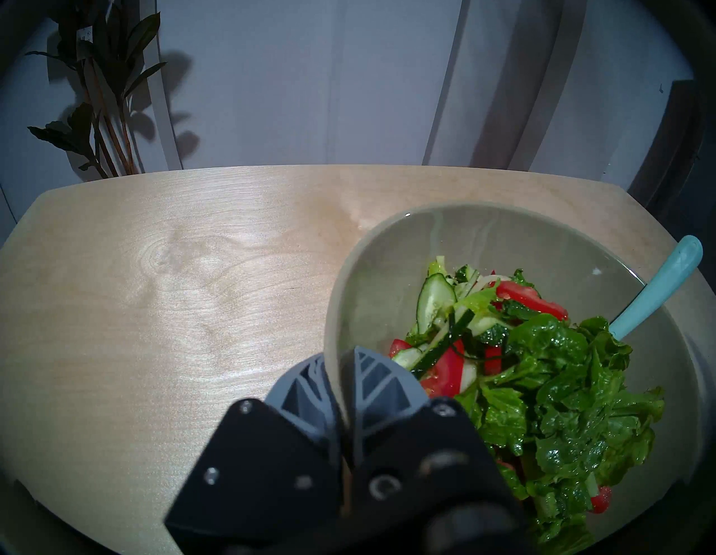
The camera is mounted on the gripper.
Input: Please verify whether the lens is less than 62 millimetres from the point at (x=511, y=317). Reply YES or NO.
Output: NO.
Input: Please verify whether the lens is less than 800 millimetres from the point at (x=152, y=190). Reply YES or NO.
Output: YES.
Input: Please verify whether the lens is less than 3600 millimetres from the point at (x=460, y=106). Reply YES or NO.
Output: YES.
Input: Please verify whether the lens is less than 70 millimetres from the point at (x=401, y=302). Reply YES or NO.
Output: NO.
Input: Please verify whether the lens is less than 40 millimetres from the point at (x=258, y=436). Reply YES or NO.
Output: NO.
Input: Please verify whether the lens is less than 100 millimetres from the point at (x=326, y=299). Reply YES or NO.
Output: NO.
